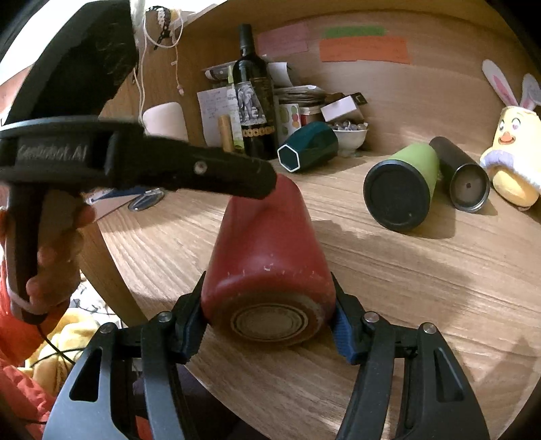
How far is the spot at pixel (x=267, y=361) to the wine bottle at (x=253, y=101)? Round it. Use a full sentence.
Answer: The actual distance between the spot at pixel (x=267, y=361) and the wine bottle at (x=253, y=101) is close to 15 in.
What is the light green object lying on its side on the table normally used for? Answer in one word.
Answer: Drinking
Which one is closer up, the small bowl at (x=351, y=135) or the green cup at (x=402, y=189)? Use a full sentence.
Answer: Looking at the small bowl at (x=351, y=135) and the green cup at (x=402, y=189), the camera sits closer to the green cup.
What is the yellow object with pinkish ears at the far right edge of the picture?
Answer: A plush toy
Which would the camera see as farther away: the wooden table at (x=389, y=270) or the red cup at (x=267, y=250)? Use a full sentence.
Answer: In this photo, of the wooden table at (x=389, y=270) and the red cup at (x=267, y=250), the more distant one is the wooden table.
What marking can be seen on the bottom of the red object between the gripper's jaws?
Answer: It has a round, ring-shaped marking on its bottom.
